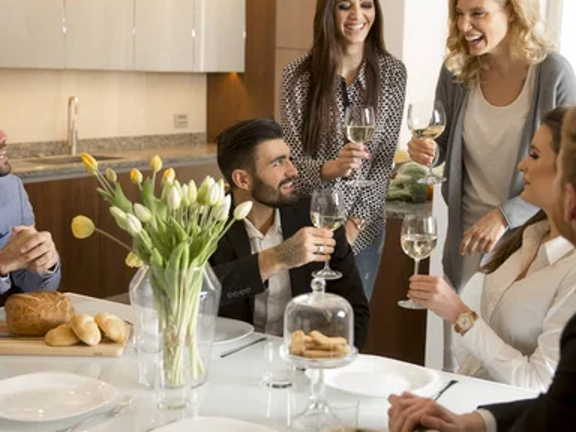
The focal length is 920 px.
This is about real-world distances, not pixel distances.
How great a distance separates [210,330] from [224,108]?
445 cm

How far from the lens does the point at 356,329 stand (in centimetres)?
236

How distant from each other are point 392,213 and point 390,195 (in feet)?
0.30

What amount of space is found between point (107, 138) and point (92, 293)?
126 centimetres

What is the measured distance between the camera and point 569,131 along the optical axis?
1154 millimetres

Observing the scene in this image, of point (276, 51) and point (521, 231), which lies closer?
point (521, 231)

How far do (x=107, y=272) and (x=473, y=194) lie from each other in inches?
96.4

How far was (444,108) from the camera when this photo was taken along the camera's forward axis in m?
2.88

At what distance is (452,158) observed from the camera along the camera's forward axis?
113 inches

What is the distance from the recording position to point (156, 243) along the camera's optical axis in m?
1.67

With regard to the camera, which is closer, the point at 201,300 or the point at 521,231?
the point at 201,300

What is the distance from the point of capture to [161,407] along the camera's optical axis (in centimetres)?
161

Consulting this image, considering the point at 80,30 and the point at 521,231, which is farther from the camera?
the point at 80,30

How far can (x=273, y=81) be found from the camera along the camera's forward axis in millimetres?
5809

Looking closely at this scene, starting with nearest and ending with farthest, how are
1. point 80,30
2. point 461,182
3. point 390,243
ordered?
point 461,182
point 390,243
point 80,30

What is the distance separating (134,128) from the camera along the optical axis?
18.8 feet

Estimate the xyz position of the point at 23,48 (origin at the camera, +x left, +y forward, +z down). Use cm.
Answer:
(136, 463, -86)

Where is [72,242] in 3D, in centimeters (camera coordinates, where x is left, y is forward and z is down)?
(107, 452, 13)

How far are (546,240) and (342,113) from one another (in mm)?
1062

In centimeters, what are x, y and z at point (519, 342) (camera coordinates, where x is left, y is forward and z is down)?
(-50, 203, 28)

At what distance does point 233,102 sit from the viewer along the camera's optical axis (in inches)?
238

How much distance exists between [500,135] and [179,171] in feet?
8.93

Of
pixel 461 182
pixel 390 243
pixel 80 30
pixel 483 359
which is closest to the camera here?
pixel 483 359
